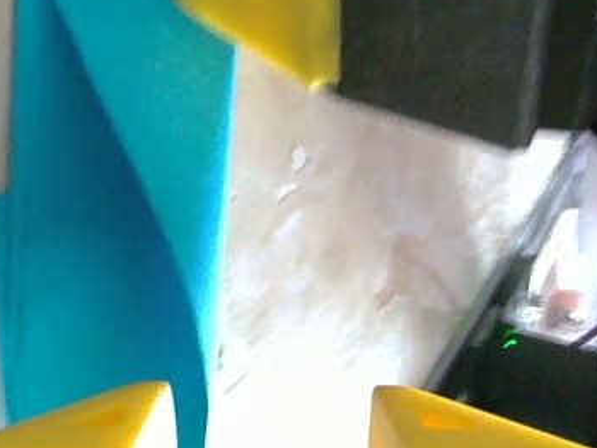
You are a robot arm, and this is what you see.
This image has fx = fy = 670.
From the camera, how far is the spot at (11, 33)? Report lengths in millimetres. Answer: 100 mm
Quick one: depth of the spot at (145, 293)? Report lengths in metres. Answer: 0.119 m
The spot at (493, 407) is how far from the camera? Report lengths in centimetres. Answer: 37.2 cm
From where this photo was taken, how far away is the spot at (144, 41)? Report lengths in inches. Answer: 4.6 in
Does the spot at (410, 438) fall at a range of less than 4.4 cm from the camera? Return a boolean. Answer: false
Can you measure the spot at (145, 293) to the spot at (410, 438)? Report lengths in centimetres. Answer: 5.8 cm
